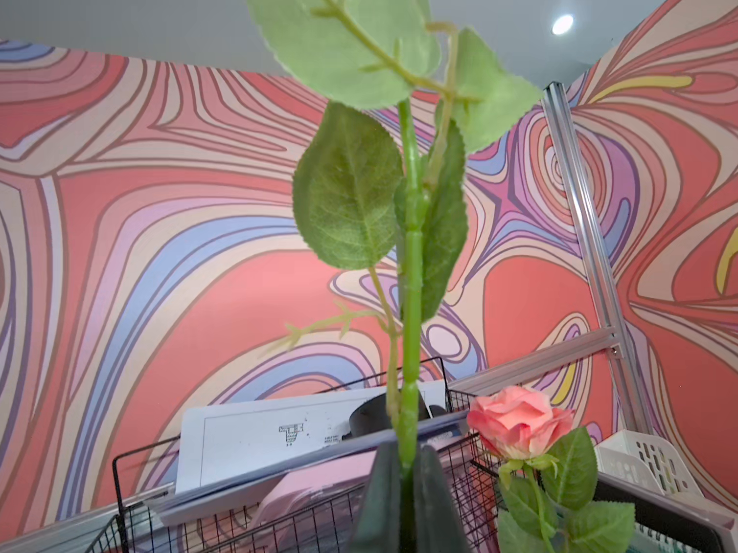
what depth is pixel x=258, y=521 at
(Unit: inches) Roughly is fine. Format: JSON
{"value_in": 9}

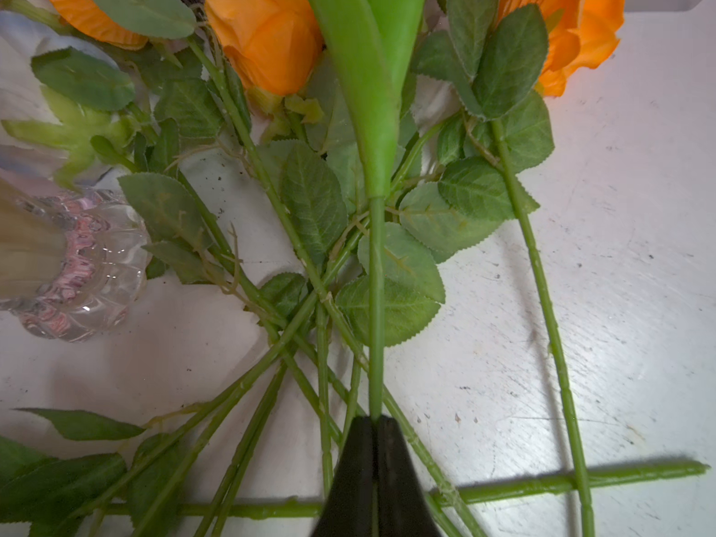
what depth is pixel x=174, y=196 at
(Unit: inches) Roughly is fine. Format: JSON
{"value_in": 6}

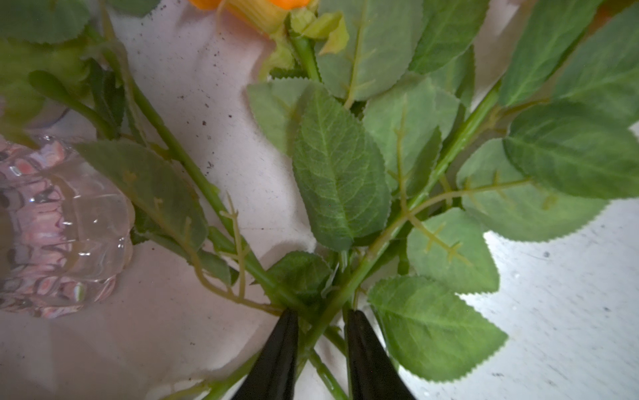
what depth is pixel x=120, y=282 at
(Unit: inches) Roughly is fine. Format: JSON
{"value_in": 5}

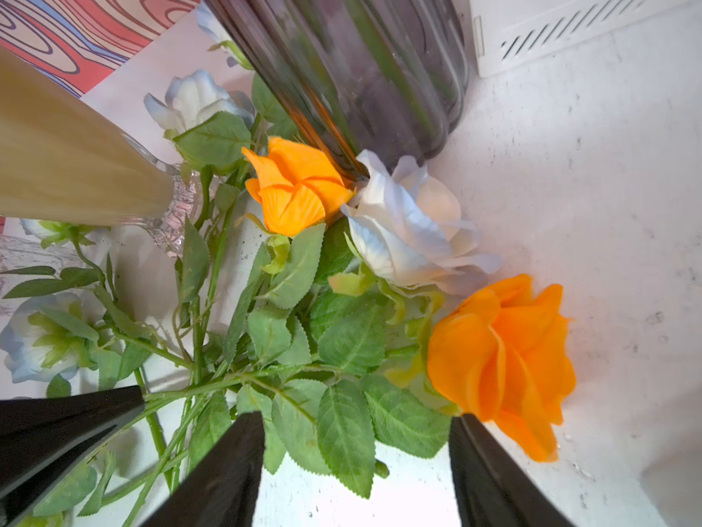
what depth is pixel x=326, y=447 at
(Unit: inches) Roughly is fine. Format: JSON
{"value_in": 6}

